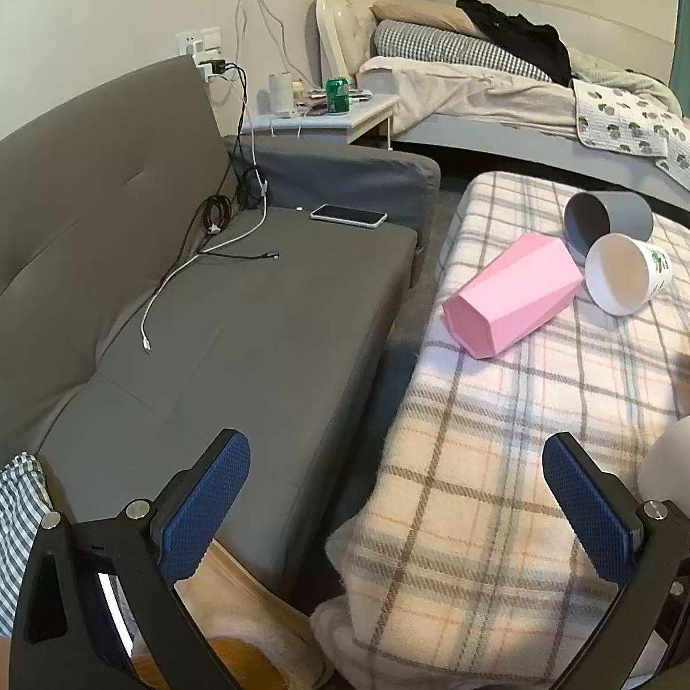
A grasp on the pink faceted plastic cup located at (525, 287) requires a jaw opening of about six centimetres.
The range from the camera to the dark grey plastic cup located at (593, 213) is thirty-three centimetres.
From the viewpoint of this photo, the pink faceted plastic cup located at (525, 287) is twenty-three centimetres away.
